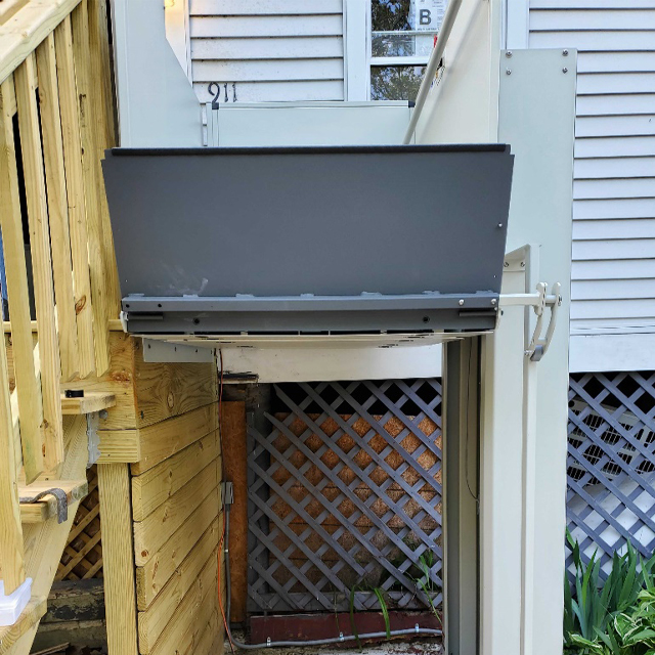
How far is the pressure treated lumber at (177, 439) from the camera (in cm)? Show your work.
Edges: (131, 466), (218, 415)
Actual size ≈ 32.8 cm
Size in the image = sqrt((218 - 131)^2 + (466 - 415)^2) = 101 px
Focal length ≈ 460 px
Distance = focal length * actual size / size in the image = 460 * 32.8 / 101 = 149.4 cm
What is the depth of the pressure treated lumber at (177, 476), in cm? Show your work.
Edges: (132, 502), (219, 430)
Actual size ≈ 35.9 cm
Size in the image = sqrt((219 - 132)^2 + (502 - 430)^2) = 113 px
Distance = focal length * actual size / size in the image = 460 * 35.9 / 113 = 146.1 cm
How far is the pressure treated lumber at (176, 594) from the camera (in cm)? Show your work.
Edges: (218, 521), (138, 644)
Actual size ≈ 46.3 cm
Size in the image = sqrt((218 - 138)^2 + (644 - 521)^2) = 147 px
Distance = focal length * actual size / size in the image = 460 * 46.3 / 147 = 144.9 cm
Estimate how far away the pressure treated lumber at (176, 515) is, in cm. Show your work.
Edges: (134, 548), (220, 471)
Actual size ≈ 36.7 cm
Size in the image = sqrt((220 - 134)^2 + (548 - 471)^2) = 115 px
Distance = focal length * actual size / size in the image = 460 * 36.7 / 115 = 146.8 cm
